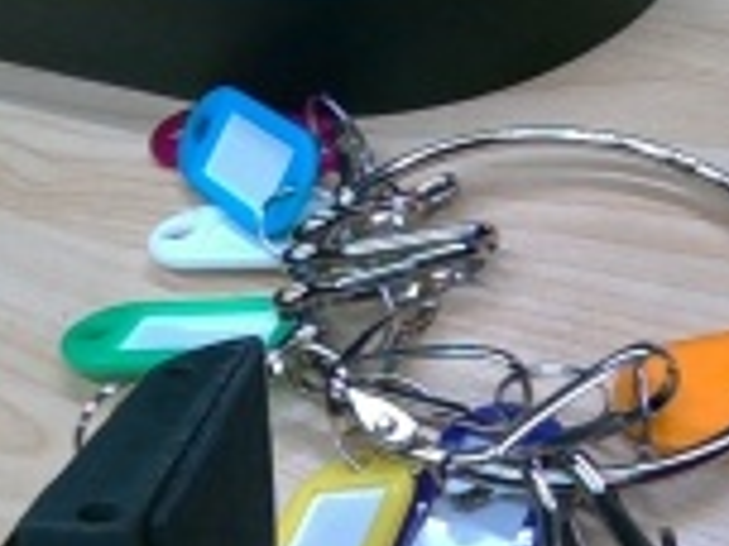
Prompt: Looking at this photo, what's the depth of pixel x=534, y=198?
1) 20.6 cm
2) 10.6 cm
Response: 1

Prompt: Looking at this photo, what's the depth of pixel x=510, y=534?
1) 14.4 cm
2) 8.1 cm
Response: 1

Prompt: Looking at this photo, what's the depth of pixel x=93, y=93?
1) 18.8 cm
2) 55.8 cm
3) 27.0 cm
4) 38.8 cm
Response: 3

